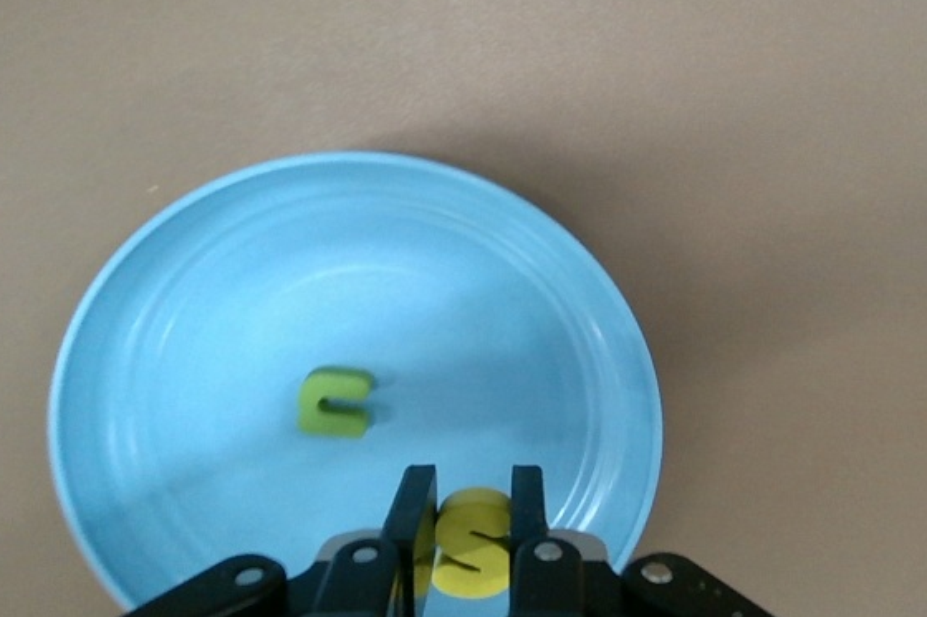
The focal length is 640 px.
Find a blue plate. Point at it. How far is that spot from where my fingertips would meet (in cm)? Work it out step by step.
Where the fingertips would meet: at (471, 502), depth ≈ 16.4 cm
Blue plate: at (401, 268), depth ≈ 21.3 cm
Ahead = object depth - fingertip depth = 21.3 - 16.4 = 4.9 cm
Right of the fingertips ≈ -2.6 cm
Down from the fingertips ≈ -5.9 cm
Straight-line distance = √(ahead² + right² + down²) = √(4.9² + (-2.6)² + (-5.9)²) = 8.1 cm
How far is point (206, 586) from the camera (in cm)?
10.6
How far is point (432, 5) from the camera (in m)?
0.20
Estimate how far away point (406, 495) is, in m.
0.14
